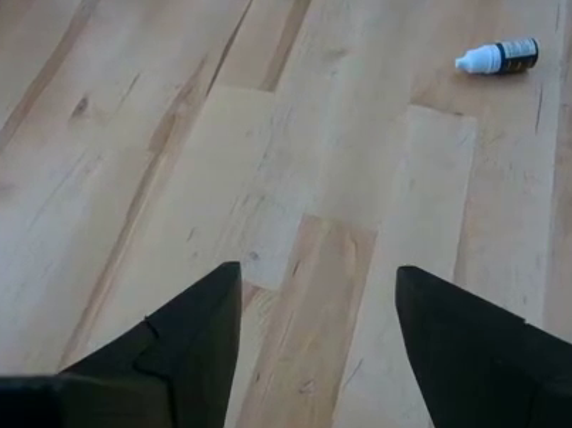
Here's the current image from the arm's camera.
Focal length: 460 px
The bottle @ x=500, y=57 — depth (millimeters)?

285 mm.

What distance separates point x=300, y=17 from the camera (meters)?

0.333 m.

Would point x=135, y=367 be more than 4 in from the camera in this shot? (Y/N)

N.

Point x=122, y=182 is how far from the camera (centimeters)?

28.5 cm.

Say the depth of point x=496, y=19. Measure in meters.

0.319 m.

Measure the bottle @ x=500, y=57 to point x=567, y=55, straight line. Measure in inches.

2.1 in.

